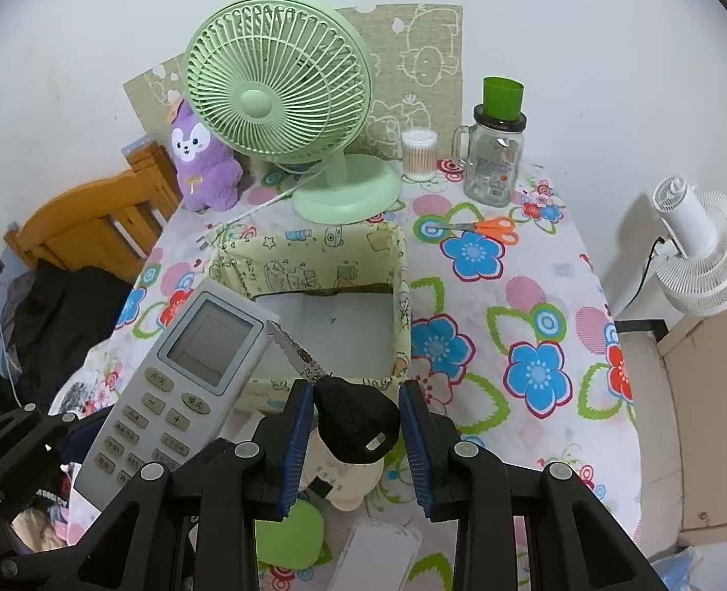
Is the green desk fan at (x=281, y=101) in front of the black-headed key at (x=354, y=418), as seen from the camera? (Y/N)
N
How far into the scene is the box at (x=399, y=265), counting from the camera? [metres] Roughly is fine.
0.26
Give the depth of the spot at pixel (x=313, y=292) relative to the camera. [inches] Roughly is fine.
15
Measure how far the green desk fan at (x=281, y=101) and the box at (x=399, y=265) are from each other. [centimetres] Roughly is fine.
20
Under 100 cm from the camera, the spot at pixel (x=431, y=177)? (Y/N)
Y
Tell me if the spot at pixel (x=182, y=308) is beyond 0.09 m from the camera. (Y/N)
Y
